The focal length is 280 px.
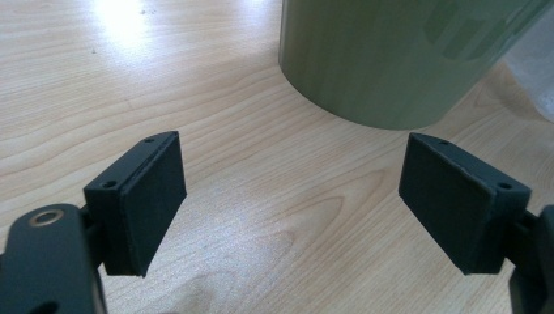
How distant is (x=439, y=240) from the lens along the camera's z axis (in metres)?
0.09

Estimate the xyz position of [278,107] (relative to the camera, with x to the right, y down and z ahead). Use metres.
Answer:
(0.002, -0.037, 0.215)

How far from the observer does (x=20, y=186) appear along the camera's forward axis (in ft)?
0.48

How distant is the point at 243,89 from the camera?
22.2cm

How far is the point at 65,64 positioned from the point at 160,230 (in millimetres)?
199

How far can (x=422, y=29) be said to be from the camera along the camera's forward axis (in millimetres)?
153

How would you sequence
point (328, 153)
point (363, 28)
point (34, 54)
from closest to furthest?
1. point (363, 28)
2. point (328, 153)
3. point (34, 54)

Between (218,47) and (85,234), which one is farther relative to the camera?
(218,47)

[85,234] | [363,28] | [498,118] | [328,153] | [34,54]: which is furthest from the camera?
[498,118]

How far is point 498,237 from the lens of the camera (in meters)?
0.07

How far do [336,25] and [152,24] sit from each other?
186 mm

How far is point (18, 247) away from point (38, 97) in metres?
0.18

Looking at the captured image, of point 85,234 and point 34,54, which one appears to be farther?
point 34,54

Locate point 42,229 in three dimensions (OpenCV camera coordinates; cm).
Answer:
(-5.1, 1.6, 6.1)

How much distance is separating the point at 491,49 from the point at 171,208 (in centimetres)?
20.0

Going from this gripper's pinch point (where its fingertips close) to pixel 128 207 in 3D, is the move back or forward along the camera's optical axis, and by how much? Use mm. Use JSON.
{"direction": "back", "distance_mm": 40}

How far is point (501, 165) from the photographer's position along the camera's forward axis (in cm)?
21.0

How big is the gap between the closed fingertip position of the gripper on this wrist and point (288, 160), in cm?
7.6

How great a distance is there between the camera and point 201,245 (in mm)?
141

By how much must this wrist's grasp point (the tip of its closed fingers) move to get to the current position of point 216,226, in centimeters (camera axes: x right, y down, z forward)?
(-3.6, 4.1, 4.0)

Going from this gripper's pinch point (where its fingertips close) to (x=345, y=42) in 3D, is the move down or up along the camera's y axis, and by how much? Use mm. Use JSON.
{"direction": "up", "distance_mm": 66}

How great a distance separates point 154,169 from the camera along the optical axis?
8.1 cm

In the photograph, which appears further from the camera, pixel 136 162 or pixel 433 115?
pixel 433 115

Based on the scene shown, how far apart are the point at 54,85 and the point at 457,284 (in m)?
0.28

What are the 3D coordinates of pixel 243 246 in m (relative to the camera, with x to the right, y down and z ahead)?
(-0.017, 0.045, 0.143)

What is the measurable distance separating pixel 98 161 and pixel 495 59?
25.7 cm

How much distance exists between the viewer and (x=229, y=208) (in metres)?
0.16
